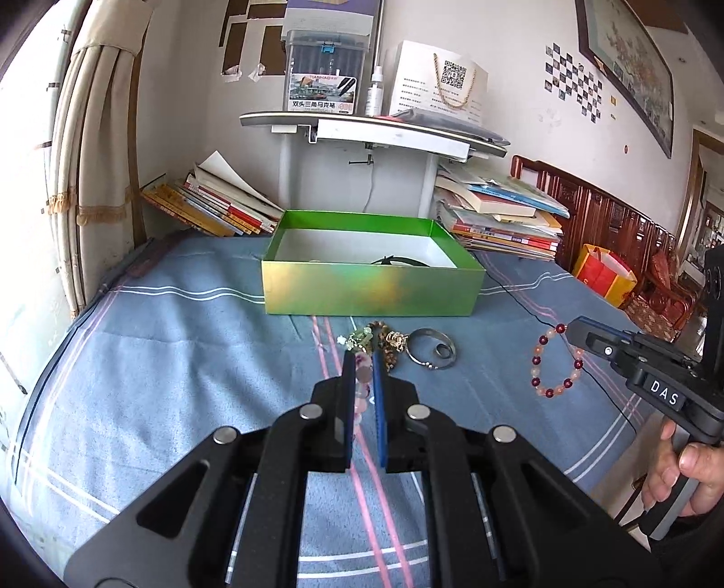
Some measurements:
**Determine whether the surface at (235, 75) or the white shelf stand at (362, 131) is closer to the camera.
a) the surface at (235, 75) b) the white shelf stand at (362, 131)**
b

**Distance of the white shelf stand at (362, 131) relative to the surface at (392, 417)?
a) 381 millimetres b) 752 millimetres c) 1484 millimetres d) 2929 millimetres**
a

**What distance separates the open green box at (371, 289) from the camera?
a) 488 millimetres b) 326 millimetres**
b

